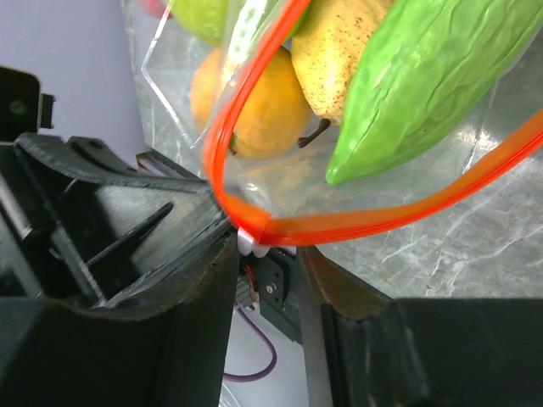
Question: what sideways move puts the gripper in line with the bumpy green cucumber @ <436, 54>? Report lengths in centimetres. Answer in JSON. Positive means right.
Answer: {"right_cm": 5.5}

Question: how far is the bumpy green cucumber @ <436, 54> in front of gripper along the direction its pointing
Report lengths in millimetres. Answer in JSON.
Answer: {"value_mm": 20}

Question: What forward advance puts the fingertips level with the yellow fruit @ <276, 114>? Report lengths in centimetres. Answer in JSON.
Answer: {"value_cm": 8.0}

